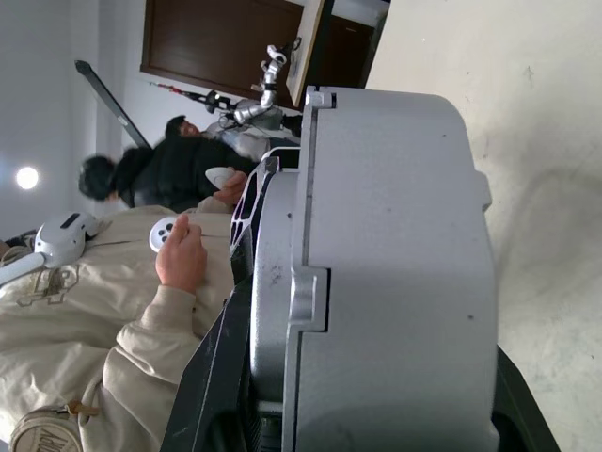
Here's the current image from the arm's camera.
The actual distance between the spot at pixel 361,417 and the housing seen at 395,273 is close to 2.3 cm.
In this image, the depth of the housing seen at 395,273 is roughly 5.8 cm.
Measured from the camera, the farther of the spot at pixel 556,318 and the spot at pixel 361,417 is the spot at pixel 556,318.
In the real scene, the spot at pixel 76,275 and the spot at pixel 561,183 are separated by 67.0 cm, point to point.
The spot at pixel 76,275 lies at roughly 61.8 cm from the camera.
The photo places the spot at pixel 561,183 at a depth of 20.2 cm.
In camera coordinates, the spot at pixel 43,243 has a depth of 63.1 cm.
